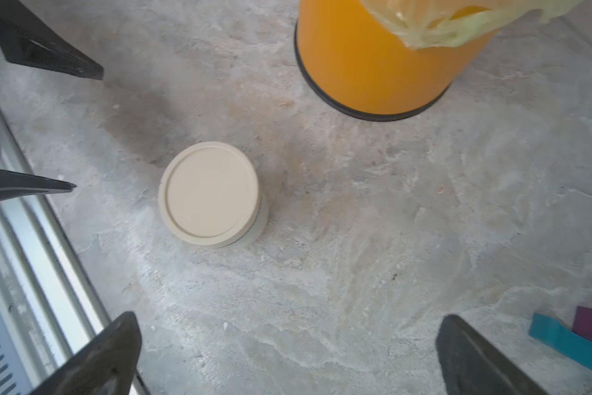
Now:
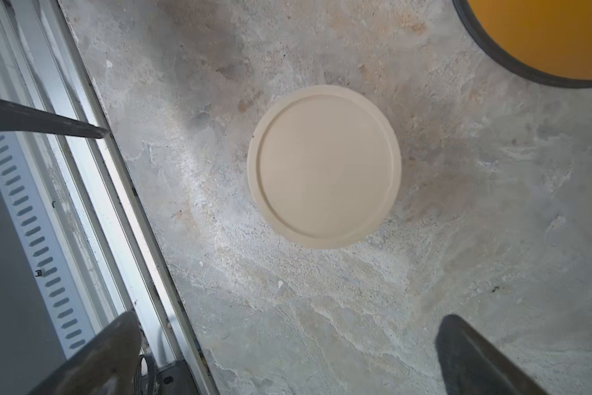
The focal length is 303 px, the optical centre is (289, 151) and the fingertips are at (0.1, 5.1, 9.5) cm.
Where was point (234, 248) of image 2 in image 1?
[181, 304]
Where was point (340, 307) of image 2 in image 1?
[279, 331]
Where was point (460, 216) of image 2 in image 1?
[353, 226]
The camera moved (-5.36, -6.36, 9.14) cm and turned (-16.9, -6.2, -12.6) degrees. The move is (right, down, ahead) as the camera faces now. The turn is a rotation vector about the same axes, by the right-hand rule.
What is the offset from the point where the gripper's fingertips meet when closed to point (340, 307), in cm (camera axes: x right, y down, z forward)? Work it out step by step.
In image 1: (279, 331)
Lens distortion: small
Corrected for the turn = (279, 331) rotated by (16.9, 6.2, 12.6) degrees = (286, 223)
Disparity in y = 223 - 307 = -84 px
Pixels from centre = 223 - 151 = 72 px
Depth = (focal length * move down - pixels from centre * move ahead) / disparity = (303 * (-6.36) - 72 * 9.14) / (-84) = (-1927.08 - 658.08) / (-84) = -2585.16 / (-84) = 30.8 cm
Right of the camera ≈ 5.1 cm
Down from the camera ≈ 14.7 cm
Offset = (right, down, depth) - fingertips = (5.1, 14.7, 30.8) - (0.1, 5.1, 9.5) = (5.0, 9.6, 21.3) cm
If I closed now, would that point be between the fingertips? no
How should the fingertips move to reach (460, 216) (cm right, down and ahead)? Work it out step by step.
In image 1: (353, 226)
Lens distortion: small
Corrected for the turn = (353, 226) rotated by (16.9, 6.2, 12.6) degrees = (377, 152)
Disparity in x = 377 - 460 = -83 px
Pixels from centre = 377 - 289 = 88 px
Depth = (focal length * move right - pixels from centre * move ahead) / disparity = (303 * (-5.36) - 88 * 9.14) / (-83) = (-1624.08 - 804.32) / (-83) = -2428.4 / (-83) = 29.3 cm
Right of the camera ≈ 16.7 cm
Down from the camera ≈ 5.8 cm
Offset = (right, down, depth) - fingertips = (16.7, 5.8, 29.3) - (0.1, 5.1, 9.5) = (16.6, 0.7, 19.8) cm
If I closed now, would that point be between the fingertips? no
